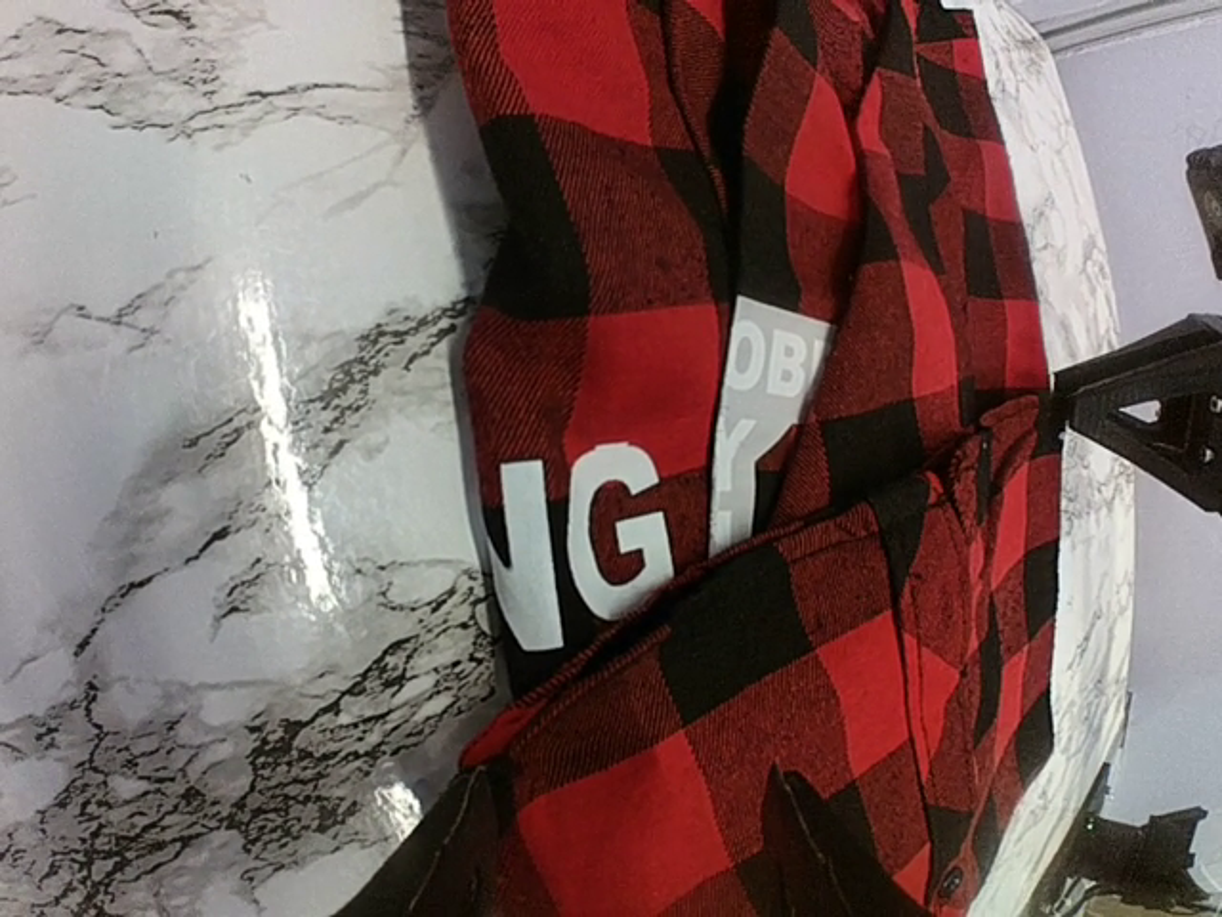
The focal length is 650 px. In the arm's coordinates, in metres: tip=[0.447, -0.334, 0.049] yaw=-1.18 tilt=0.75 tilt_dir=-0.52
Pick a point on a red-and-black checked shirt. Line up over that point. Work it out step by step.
Red-and-black checked shirt: at (757, 344)
Where the gripper would land: (560, 762)
Error right in the picture: about 0.055 m
Error up in the picture: about 0.082 m
Picture right, in the arm's axes = (cos(yaw), sin(yaw)) = (cos(-1.18), sin(-1.18)) = (0.381, -0.925)
Picture up, in the arm's axes = (-sin(yaw), cos(yaw)) = (0.925, 0.381)
Move = error right * picture right + error up * picture up = 0.055 * (0.381, -0.925) + 0.082 * (0.925, 0.381) = (0.097, -0.020) m
Target = tip + move = (0.447, -0.334) + (0.097, -0.020) = (0.544, -0.354) m
Length of the move = sqrt(0.097^2 + (-0.020)^2) = 0.099 m
Lined up already (within 0.02 m)? 0.099 >= 0.02, so no
